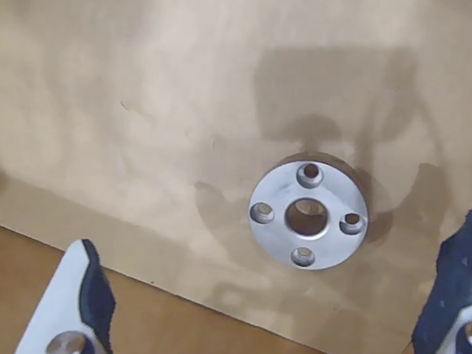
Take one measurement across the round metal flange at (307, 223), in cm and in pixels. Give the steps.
Physical size ~ 5.4 cm
Edge pixels: (307, 159), (307, 269)
Size in the image = 269 - 159 = 110 px
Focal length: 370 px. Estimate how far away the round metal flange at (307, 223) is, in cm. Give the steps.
Distance = focal length * physical size / size in the image = 370 * 5.4 / 110 = 18.2 cm
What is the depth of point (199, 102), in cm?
18.1
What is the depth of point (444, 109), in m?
0.161
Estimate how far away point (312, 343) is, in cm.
23.6
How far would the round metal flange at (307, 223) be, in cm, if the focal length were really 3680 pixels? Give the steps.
Distance = focal length * physical size / size in the image = 3680 * 5.4 / 110 = 180.7 cm
